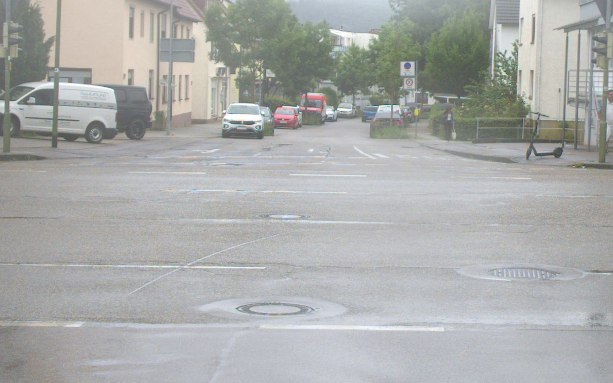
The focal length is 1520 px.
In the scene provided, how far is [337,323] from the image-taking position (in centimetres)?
1296

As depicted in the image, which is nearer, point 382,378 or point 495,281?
point 382,378

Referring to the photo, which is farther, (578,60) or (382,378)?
(578,60)

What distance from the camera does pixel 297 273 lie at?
51.7 feet

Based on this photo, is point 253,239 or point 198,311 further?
point 253,239

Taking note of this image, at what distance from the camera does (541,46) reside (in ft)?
256

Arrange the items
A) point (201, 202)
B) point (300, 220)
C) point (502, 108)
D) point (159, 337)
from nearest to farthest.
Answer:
point (159, 337) → point (300, 220) → point (201, 202) → point (502, 108)

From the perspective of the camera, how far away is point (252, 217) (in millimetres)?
21017

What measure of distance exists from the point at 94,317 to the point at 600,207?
11.7m

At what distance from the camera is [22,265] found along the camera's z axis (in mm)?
16214

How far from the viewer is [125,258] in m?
16.5

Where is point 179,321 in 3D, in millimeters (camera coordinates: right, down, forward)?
(-1071, 1090, 12815)

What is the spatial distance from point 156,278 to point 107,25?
51.9 m

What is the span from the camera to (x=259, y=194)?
24.2 metres

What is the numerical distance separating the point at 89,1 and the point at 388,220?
47.2 m

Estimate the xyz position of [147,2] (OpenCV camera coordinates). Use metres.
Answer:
(-7.14, -8.39, 68.13)

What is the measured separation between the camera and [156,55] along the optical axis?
71622 mm

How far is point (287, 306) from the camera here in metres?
13.9

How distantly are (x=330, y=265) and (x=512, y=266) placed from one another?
6.42ft

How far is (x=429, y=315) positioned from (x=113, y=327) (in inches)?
110

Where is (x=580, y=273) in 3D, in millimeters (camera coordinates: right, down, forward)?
(2914, 865, 16033)

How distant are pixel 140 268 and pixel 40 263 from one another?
1131 millimetres

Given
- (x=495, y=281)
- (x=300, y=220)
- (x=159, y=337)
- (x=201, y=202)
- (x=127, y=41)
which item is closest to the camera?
(x=159, y=337)
